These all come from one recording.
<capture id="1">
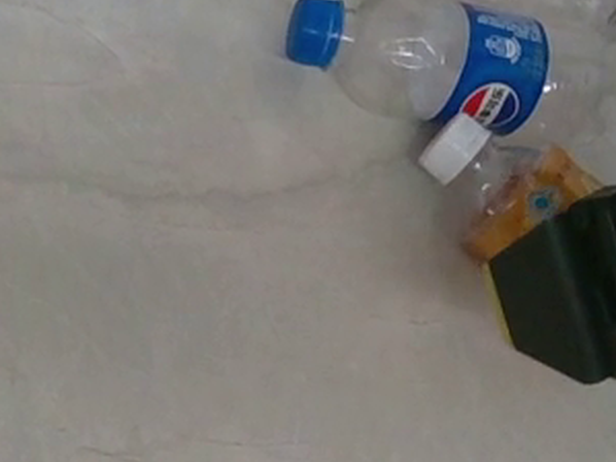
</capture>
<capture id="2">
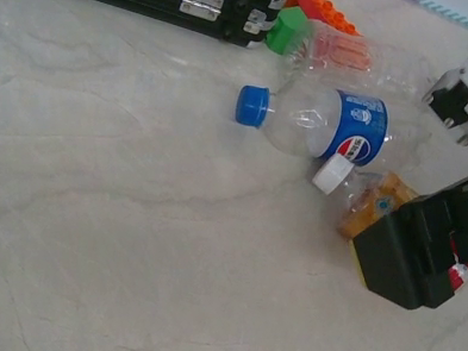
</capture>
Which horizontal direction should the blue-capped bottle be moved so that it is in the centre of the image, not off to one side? left
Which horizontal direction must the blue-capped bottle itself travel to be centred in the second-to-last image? left
